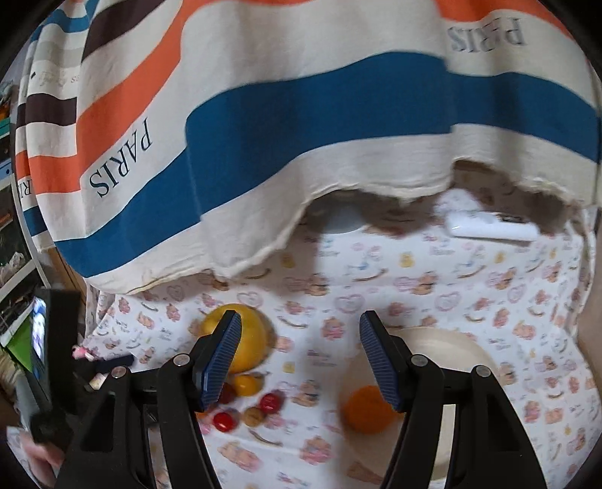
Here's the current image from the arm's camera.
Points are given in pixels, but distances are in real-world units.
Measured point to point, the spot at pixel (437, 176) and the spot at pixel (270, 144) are 0.122 metres apart.
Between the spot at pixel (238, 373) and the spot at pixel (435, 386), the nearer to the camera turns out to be the spot at pixel (435, 386).
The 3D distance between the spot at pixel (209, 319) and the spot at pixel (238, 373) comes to 0.078 metres.
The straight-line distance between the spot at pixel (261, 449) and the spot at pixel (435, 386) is 0.212 metres.
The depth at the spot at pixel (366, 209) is 0.259 metres.
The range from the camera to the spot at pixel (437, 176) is 0.146 metres.
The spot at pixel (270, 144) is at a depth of 0.140 metres.
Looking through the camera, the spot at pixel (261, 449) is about 0.163 metres away.
